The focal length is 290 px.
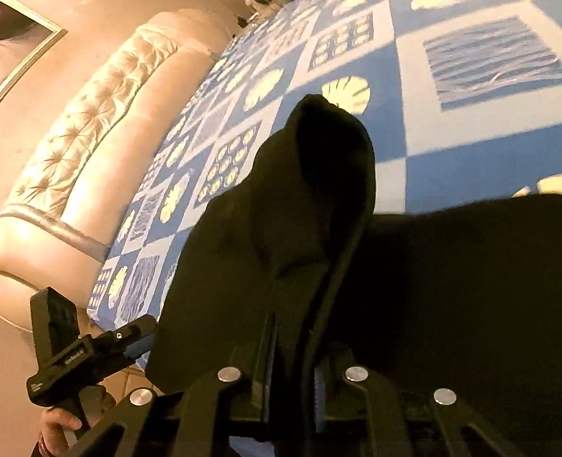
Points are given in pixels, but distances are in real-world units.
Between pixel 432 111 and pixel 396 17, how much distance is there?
0.973 ft

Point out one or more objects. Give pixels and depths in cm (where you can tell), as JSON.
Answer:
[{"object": "pants", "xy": [317, 235]}, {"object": "bedspread", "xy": [502, 142], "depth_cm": 16.1}]

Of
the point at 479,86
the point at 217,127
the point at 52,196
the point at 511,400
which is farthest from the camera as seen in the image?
the point at 52,196

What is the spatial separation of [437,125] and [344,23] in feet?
1.521

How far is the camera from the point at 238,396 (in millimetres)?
67

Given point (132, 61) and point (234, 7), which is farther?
point (234, 7)

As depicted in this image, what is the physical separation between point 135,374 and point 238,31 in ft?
6.821

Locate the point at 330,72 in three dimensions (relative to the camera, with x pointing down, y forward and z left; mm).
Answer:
(-253, 409, -76)

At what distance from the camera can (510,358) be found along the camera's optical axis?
8.4 centimetres

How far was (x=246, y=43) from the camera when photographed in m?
1.292

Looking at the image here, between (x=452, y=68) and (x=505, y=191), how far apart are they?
0.556ft

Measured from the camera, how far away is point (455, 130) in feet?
0.647

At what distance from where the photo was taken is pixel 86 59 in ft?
4.102

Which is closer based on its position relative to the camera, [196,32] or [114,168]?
[114,168]

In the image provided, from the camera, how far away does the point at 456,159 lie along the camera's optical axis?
0.187 meters

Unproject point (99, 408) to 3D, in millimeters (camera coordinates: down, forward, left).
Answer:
(179, 206, 191)

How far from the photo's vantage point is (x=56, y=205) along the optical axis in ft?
2.977

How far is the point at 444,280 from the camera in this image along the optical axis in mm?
122
